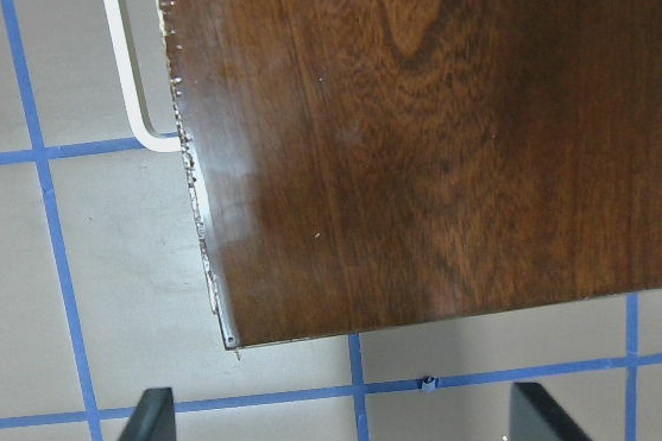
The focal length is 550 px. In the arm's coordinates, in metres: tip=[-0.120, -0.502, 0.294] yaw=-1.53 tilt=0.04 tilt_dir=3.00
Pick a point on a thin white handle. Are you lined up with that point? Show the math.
Thin white handle: at (153, 140)
Going straight down, the gripper lands at: (325, 295)
Offset right in the image: about -0.087 m
Offset up in the image: about 0.070 m
Image right, in the arm's axes = (cos(yaw), sin(yaw)) = (cos(-1.53), sin(-1.53)) = (0.041, -0.999)
Image up, in the arm's axes = (-sin(yaw), cos(yaw)) = (0.999, 0.041)
Move = offset right * image right + offset up * image up = -0.087 * (0.041, -0.999) + 0.070 * (0.999, 0.041) = (0.066, 0.090) m
Target = tip + move = (-0.120, -0.502) + (0.066, 0.090) = (-0.054, -0.412) m
Distance to move = sqrt(0.066^2 + 0.090^2) = 0.112 m
Lined up (within 0.02 m)? 0.112 >= 0.02, so no
